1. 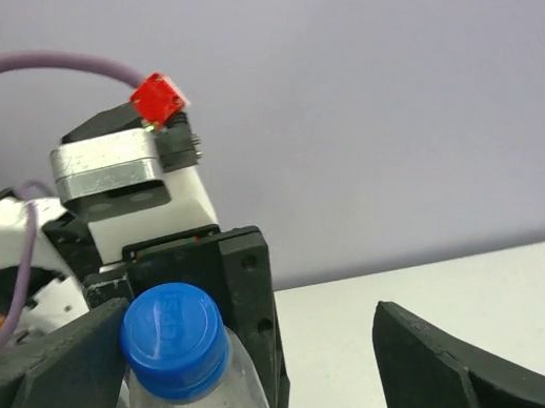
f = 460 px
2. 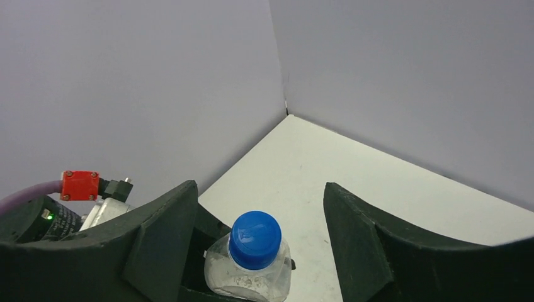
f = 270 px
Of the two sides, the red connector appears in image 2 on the left.
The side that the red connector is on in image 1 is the left.
